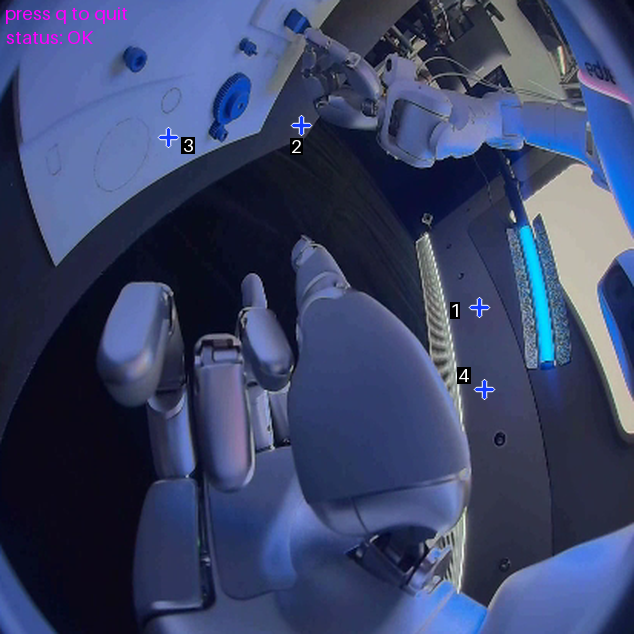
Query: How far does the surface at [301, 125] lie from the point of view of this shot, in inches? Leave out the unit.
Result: 22.8
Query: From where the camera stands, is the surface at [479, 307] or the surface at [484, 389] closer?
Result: surface at [484, 389]
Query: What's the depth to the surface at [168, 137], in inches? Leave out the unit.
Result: 6.2
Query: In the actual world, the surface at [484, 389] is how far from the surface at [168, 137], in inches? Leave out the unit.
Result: 67.2
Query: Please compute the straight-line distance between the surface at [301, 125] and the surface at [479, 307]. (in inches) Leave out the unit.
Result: 67.1
